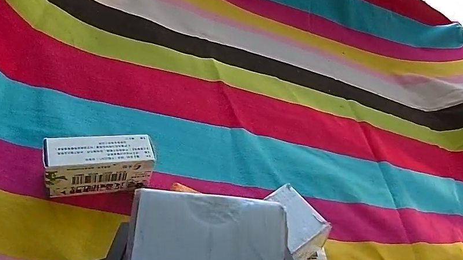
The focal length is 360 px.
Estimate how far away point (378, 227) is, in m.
0.300
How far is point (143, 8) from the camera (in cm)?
41.5
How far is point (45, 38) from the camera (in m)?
0.312
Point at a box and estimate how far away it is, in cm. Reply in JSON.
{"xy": [92, 162], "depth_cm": 21.3}
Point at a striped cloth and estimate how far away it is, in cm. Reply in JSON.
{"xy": [85, 3], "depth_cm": 36.6}
